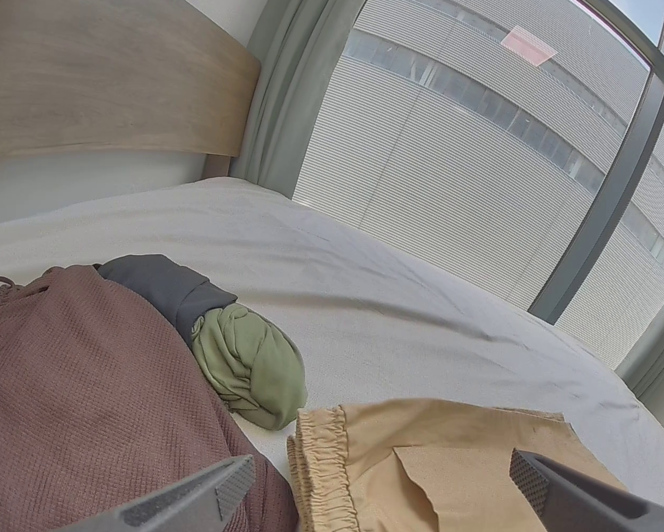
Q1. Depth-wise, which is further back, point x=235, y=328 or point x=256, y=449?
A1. I'd go with point x=235, y=328.

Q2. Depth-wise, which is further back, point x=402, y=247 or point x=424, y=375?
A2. I'd go with point x=402, y=247.

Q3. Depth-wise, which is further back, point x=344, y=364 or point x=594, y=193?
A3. I'd go with point x=594, y=193.

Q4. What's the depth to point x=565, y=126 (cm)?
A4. Somewhere near 94.4 cm.

